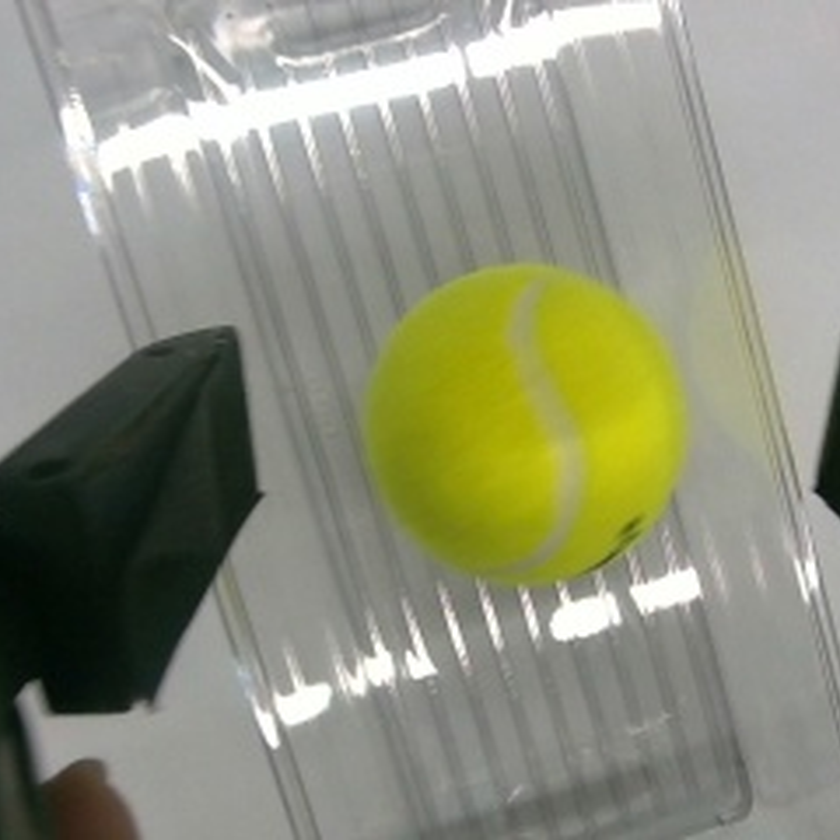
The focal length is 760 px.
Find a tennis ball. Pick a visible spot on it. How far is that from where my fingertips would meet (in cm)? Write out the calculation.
Where the fingertips would meet: at (538, 387), depth ≈ 10.8 cm
Tennis ball: at (526, 397), depth ≈ 12.9 cm
Forward = object depth - fingertip depth = 12.9 - 10.8 = 2.1 cm
Right of the fingertips ≈ -0.1 cm
Down from the fingertips ≈ 0.1 cm
Total distance = √(forward² + right² + down²) = √(2.1² + (-0.1)² + 0.1²) = 2.1 cm
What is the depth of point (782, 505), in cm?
20.8
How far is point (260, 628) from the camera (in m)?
0.20
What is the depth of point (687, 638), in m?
0.21
